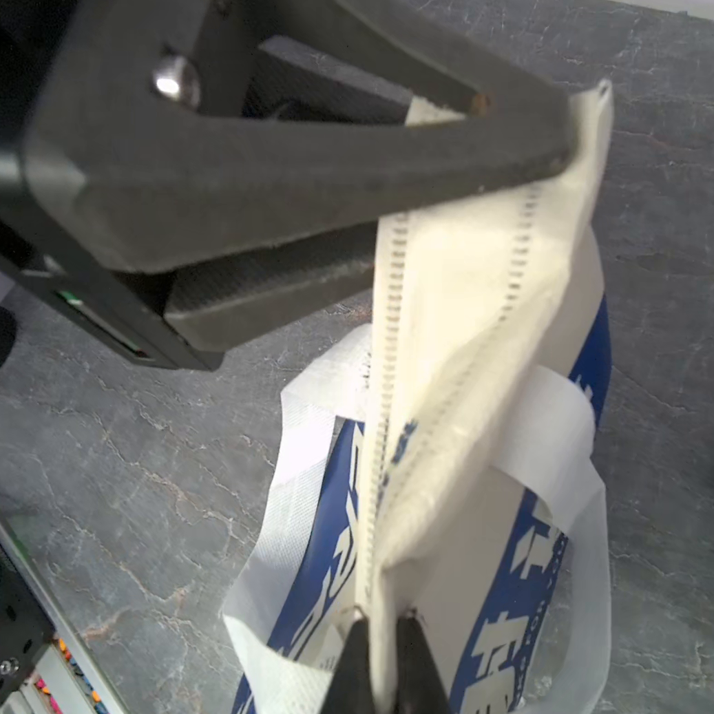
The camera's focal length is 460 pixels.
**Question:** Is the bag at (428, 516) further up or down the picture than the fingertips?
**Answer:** up

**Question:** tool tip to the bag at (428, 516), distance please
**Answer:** about 1.3 inches

